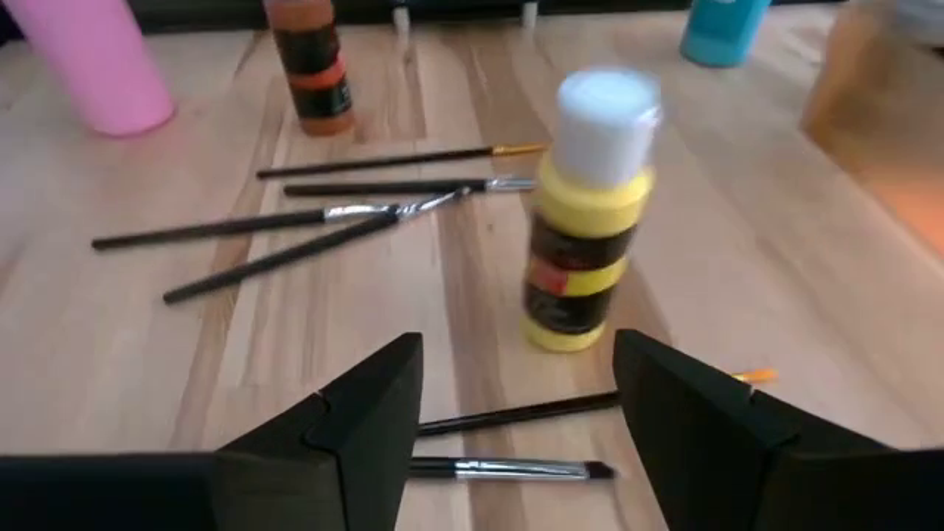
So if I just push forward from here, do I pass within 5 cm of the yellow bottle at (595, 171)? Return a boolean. true
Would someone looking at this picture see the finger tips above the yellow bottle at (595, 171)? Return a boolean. false
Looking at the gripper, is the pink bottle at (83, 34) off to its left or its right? left
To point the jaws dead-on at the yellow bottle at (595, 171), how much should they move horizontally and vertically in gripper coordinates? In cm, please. right by 2.0 cm, up by 3.4 cm
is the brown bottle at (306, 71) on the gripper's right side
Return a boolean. false
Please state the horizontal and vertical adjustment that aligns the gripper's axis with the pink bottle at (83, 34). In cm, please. left by 21.9 cm, up by 8.1 cm
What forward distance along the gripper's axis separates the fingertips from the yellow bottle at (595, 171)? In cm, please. around 3.2 cm
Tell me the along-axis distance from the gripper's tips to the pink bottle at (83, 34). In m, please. around 0.177 m
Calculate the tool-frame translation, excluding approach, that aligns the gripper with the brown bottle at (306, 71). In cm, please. left by 10.7 cm, up by 6.3 cm
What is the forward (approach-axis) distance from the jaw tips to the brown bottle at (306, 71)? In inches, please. around 7.2 in
